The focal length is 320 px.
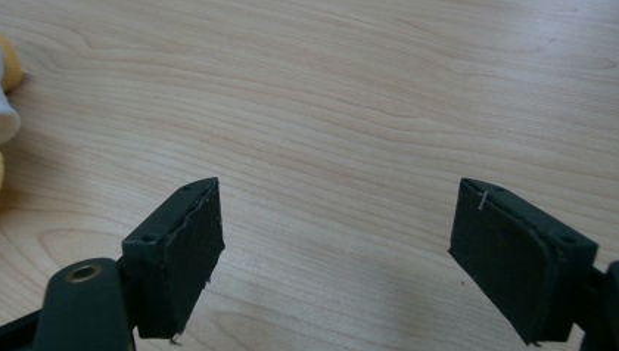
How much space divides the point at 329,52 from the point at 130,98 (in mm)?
126

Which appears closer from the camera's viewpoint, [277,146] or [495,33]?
[277,146]

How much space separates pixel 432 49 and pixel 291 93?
3.97 inches

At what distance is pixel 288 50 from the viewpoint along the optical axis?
0.211 metres

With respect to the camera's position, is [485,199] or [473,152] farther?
[473,152]

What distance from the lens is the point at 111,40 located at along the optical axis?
0.222 m

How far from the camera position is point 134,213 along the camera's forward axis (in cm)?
14.4

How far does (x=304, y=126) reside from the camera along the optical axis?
6.80 inches

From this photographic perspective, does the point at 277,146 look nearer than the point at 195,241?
No

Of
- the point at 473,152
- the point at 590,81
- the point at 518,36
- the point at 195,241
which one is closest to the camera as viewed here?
the point at 195,241

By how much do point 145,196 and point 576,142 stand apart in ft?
0.709

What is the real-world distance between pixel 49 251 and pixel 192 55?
13.9 centimetres

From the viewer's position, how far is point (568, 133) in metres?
0.167

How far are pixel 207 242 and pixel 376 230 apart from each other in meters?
0.077

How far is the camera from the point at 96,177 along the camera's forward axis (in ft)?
0.509

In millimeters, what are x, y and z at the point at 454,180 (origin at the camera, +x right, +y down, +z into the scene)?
(69, 2, 151)

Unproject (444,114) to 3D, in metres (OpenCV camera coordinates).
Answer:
(0.074, -0.034, 0.176)

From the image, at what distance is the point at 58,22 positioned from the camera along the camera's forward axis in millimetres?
236

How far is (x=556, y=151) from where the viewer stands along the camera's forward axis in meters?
0.160

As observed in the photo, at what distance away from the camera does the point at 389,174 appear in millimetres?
154

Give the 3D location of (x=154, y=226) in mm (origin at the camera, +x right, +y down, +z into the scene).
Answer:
(-33, 11, 69)

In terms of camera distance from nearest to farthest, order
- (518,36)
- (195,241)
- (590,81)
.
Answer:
(195,241) < (590,81) < (518,36)
